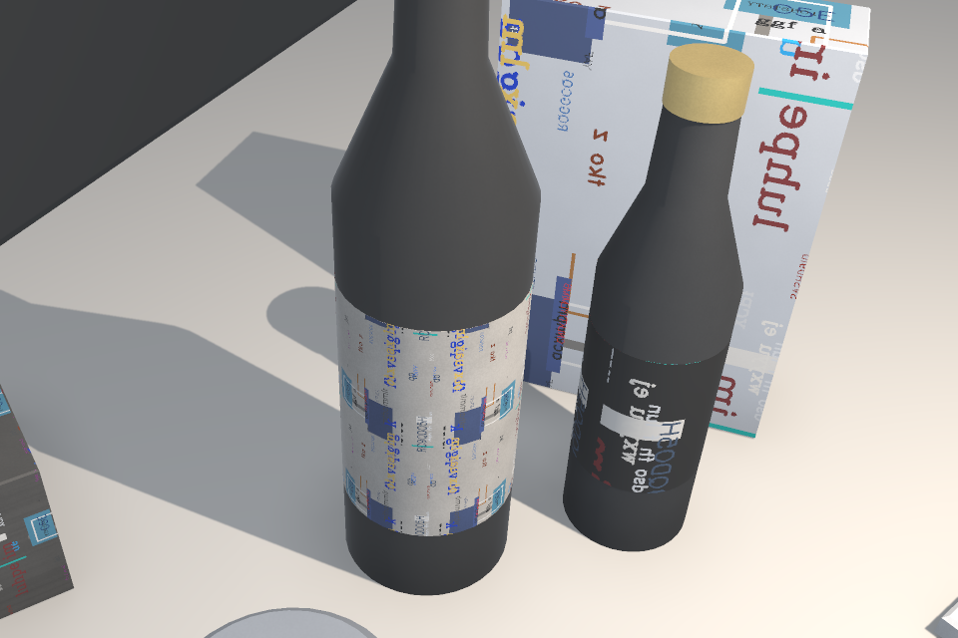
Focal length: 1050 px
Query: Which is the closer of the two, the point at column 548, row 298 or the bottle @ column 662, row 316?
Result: the bottle @ column 662, row 316
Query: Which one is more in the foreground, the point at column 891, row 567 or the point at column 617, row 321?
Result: the point at column 617, row 321
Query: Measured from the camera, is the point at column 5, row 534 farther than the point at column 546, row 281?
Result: nope
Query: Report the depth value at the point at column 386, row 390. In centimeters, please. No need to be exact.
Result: about 39 cm
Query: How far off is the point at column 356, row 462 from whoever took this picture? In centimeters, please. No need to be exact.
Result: about 43 cm
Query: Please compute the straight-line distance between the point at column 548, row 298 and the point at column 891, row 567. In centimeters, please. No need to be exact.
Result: about 21 cm
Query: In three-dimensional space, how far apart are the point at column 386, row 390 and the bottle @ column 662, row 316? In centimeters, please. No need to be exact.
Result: about 11 cm
